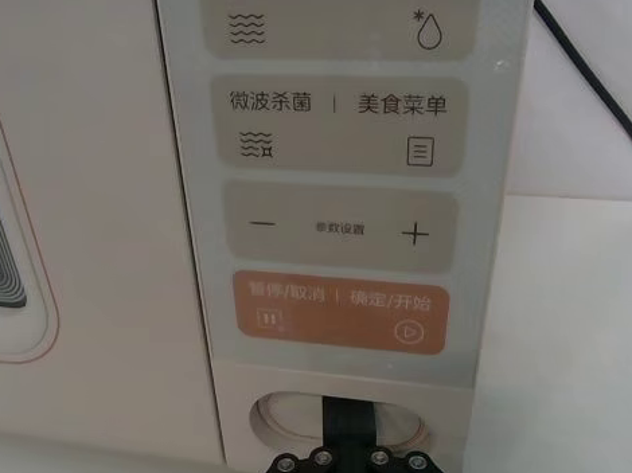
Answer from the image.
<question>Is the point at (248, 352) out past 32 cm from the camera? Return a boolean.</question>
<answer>false</answer>
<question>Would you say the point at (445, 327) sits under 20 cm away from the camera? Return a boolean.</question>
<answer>true</answer>
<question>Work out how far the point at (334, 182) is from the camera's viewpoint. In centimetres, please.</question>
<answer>12.7 cm from the camera.</answer>
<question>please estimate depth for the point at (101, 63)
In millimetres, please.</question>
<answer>125 mm from the camera.</answer>
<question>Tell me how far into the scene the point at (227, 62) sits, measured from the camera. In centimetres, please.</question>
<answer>It's roughly 11.8 cm from the lens.</answer>
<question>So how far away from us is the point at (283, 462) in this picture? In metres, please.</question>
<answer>Roughly 0.143 m from the viewpoint.</answer>
